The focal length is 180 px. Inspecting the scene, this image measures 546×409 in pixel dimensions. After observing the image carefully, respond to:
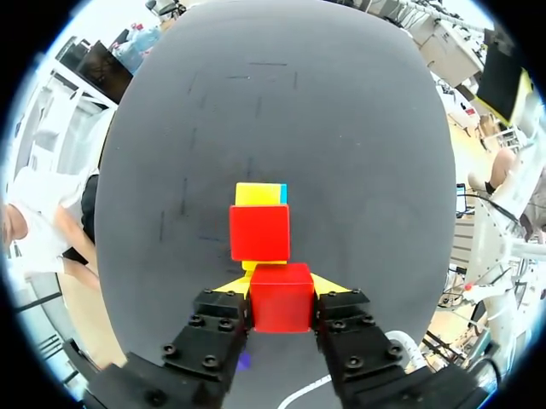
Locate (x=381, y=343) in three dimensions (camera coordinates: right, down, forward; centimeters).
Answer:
(3.7, 5.1, 4.5)

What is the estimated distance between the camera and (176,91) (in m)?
0.207

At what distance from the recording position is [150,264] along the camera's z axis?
200mm

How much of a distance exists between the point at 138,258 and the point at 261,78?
32.5 cm

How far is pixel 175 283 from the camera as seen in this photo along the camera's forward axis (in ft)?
0.662

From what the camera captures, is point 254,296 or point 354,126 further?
point 354,126

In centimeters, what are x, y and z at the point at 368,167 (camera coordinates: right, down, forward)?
(11.7, -5.5, 21.7)

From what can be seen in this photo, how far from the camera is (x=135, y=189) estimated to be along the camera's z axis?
20.1cm

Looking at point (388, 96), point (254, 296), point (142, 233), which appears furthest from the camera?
point (388, 96)

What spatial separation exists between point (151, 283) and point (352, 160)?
0.337m

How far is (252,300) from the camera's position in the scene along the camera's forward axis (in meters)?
0.087

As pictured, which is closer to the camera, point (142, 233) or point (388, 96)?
point (142, 233)

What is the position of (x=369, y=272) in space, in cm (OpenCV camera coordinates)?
(12.2, 8.8, 21.4)

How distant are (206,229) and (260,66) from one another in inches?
10.00

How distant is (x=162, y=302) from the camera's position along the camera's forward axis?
199 mm

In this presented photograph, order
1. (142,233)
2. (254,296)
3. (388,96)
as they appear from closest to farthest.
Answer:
(254,296) → (142,233) → (388,96)

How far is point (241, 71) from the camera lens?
0.213m

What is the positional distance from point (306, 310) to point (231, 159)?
185 millimetres

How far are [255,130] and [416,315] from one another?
1.356 feet

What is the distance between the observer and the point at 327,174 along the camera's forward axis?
0.215 metres

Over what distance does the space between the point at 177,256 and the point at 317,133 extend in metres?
0.245

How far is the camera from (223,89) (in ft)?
0.692

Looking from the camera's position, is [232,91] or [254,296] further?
[232,91]
